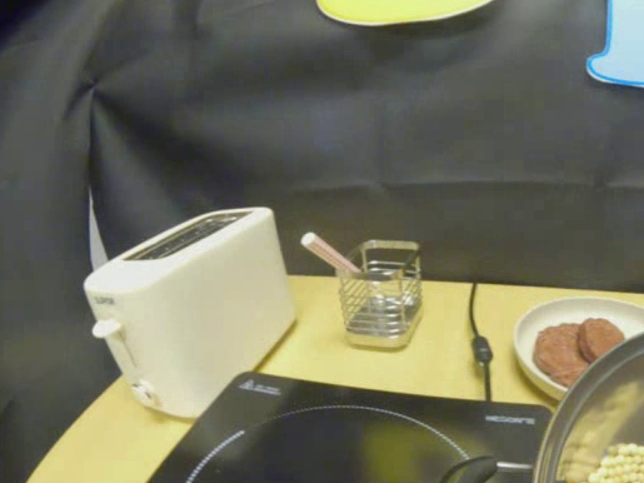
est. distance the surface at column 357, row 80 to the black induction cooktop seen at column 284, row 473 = 56.1 centimetres
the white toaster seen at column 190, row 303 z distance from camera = 37.1 centimetres
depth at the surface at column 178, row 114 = 68.8 centimetres
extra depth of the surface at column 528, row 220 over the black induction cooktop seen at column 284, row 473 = 30.8 centimetres
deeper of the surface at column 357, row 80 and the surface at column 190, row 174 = The surface at column 190, row 174
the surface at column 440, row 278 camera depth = 61.7 centimetres
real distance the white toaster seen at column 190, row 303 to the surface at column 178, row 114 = 48.4 centimetres
